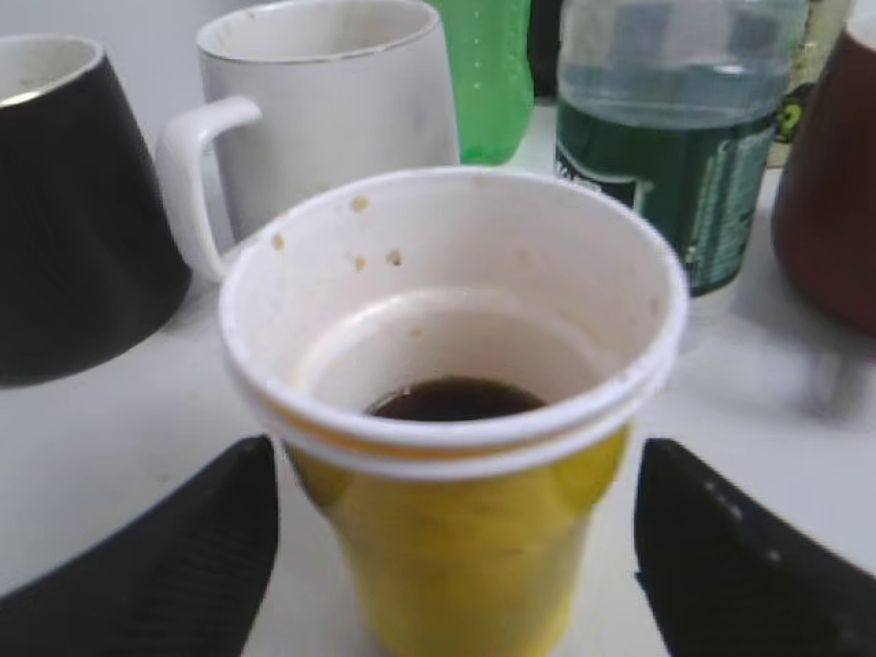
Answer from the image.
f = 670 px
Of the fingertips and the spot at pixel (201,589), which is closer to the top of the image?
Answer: the fingertips
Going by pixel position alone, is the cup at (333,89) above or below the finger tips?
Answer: above
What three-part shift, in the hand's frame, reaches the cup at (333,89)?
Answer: 3.4 centimeters left / 6.4 centimeters up / 10.8 centimeters forward
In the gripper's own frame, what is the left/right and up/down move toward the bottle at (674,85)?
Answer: 5.3 centimeters right / 6.7 centimeters up
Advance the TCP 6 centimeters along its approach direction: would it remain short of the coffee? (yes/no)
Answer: no
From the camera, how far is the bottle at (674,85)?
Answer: roughly 16.2 centimeters
